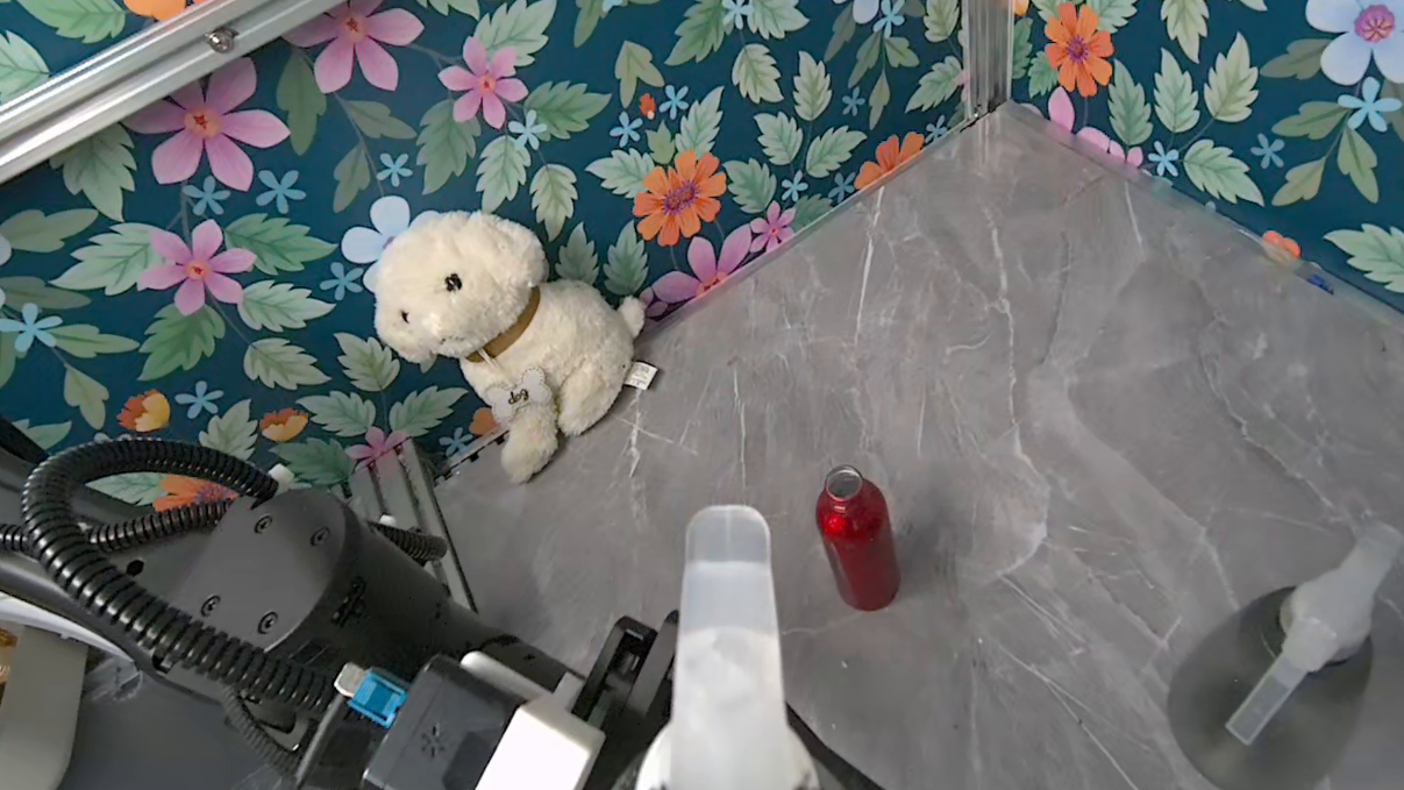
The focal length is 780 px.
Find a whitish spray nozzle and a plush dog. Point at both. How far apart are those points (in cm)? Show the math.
Whitish spray nozzle: pixel (1333, 604), depth ≈ 33.0 cm
Plush dog: pixel (472, 304), depth ≈ 64.0 cm
Difference in the image plane ≈ 47.8 cm
Depth difference = 64.0 - 33.0 = 31.0 cm
Distance = sqrt(difference in the image plane^2 + depth difference^2) = sqrt(47.8^2 + 31.0^2) = 57.0 cm
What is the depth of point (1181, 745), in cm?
47.3
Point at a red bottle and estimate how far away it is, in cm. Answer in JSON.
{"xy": [852, 507], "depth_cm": 49.5}
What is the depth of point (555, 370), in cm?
69.6
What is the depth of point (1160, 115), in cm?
70.7
